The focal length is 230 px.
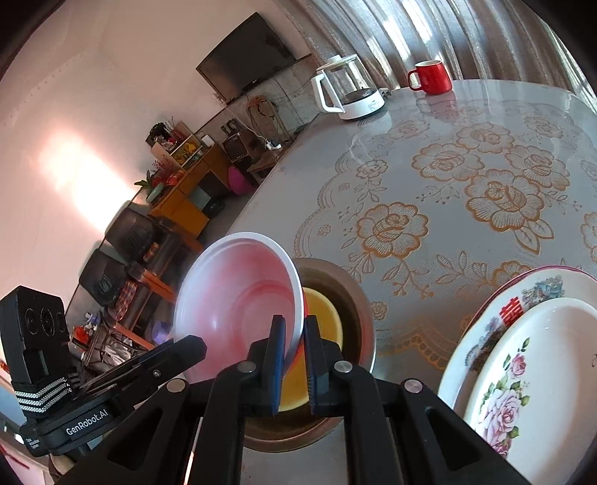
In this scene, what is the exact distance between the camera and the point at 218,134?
2.442 m

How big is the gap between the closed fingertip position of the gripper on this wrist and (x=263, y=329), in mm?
51

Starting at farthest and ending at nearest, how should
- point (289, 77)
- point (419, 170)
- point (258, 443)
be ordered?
point (289, 77) → point (419, 170) → point (258, 443)

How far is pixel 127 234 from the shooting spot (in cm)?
217.4

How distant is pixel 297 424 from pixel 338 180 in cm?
35.4

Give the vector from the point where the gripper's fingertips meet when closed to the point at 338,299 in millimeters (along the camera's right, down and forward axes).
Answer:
(36, -4, 54)

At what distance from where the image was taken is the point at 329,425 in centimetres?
11.5

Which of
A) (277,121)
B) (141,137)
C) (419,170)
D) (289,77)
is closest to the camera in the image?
(419,170)

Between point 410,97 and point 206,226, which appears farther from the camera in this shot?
point 206,226

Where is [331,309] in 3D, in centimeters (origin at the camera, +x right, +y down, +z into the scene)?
(3.1, 4.0, 18.1)

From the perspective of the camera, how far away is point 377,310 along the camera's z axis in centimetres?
20.2

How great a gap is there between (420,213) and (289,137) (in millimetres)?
2154

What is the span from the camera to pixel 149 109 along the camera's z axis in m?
2.187

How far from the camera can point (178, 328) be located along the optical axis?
162mm

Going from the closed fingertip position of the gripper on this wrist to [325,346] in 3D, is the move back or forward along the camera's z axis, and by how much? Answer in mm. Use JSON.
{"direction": "back", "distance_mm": 34}

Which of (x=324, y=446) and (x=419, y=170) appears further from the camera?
(x=419, y=170)

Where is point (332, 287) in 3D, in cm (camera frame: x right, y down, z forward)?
(3.2, 2.3, 19.0)

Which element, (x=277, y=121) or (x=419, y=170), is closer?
(x=419, y=170)

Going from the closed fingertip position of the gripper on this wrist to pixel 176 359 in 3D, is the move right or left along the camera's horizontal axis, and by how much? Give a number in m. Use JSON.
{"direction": "left", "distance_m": 0.076}

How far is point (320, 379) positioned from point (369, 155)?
395 millimetres

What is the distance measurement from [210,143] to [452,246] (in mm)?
3122

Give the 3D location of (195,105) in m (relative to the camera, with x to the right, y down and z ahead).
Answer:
(-1.197, -1.892, 2.148)

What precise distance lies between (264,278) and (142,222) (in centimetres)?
279.6

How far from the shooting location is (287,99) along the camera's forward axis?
176.3cm

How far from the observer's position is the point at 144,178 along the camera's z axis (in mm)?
2408

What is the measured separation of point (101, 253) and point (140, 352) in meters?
1.225

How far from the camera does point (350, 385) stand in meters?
0.067
